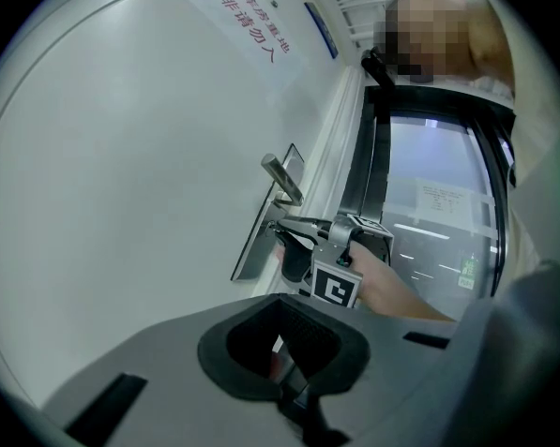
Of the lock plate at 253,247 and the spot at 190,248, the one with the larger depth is the lock plate at 253,247.
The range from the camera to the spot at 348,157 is 60 centimetres.
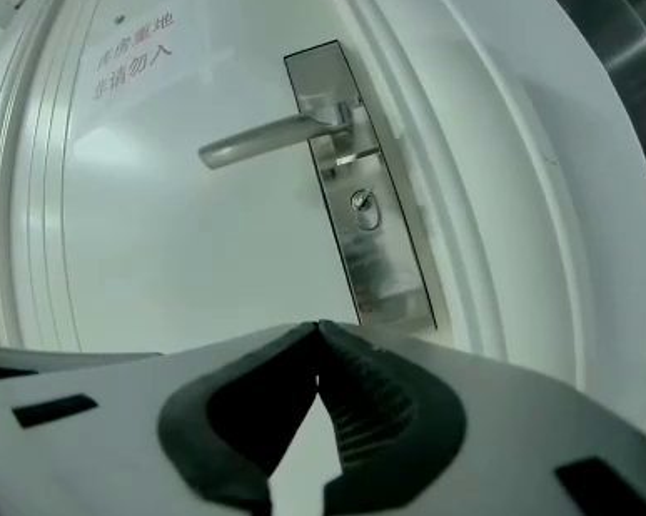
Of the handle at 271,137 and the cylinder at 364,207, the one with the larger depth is the cylinder.
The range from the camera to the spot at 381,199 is 23 centimetres.
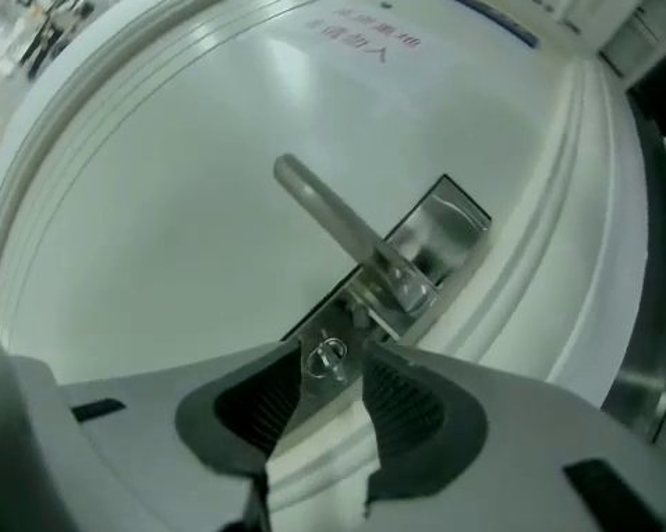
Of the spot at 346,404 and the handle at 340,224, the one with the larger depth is the spot at 346,404.
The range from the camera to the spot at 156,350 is 18 centimetres.
